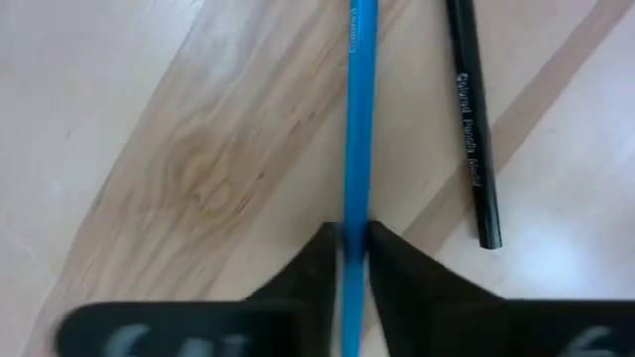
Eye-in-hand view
What's the depth to the blue pencil at (358, 109)? Round it.

Close to 0.08 meters.

Please tell me the depth of the black pencil at (474, 118) as seen from the camera. Round it.

It's about 0.08 meters away.

What depth does the camera see pixel (37, 254) at? Round it.

Somewhere near 0.09 meters.

What's the as-the-crow-flies distance from the black pencil at (474, 118) to the blue pencil at (358, 109)? Round it.

Roughly 0.03 meters in a straight line.

What's the distance from my viewpoint to pixel (34, 196)? Round it.

Its depth is about 0.09 meters.

How far is pixel (380, 188) from where the picture was taken? Round it.

Approximately 0.09 meters.

Compute the depth of pixel (300, 233) in camera coordinates. Round it.

It's roughly 0.09 meters from the lens.

